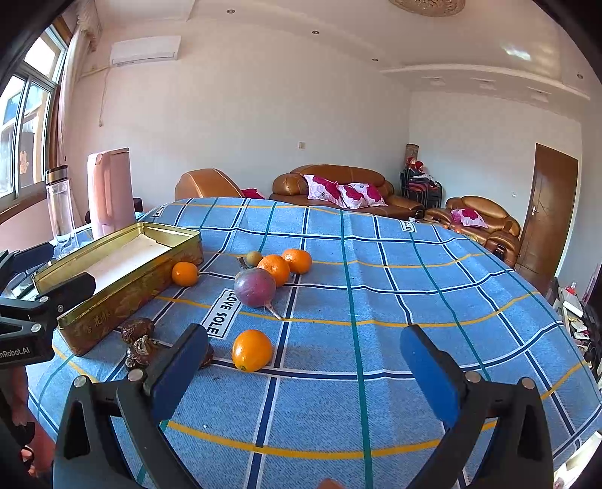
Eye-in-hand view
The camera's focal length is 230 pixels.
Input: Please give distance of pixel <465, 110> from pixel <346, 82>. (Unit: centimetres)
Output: 223.1 centimetres
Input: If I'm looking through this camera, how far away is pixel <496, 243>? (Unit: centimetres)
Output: 221.8 centimetres
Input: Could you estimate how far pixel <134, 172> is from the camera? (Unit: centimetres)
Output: 182.3 centimetres
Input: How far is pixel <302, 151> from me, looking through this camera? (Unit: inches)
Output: 110.9 inches
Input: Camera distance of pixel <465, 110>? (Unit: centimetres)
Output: 267.9 centimetres
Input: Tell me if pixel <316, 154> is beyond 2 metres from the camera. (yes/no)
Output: yes
